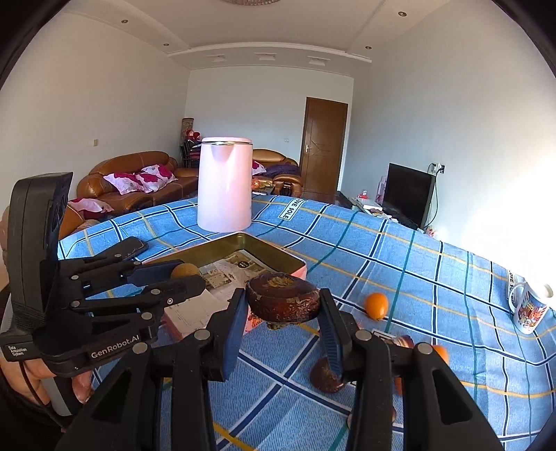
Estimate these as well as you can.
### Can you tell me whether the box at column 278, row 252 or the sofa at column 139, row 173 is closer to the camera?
The box

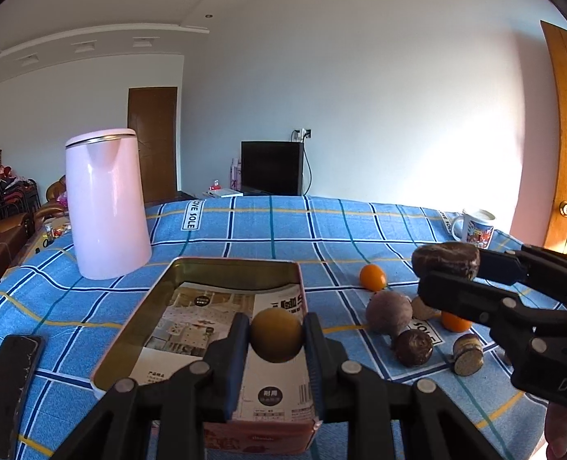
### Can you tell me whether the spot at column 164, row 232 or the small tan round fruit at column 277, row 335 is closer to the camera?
The small tan round fruit at column 277, row 335

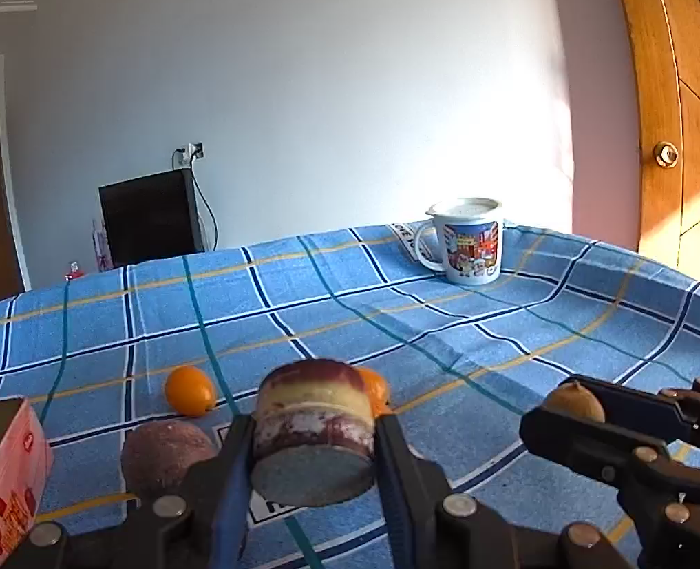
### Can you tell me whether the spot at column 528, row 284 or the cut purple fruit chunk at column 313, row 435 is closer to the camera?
The cut purple fruit chunk at column 313, row 435

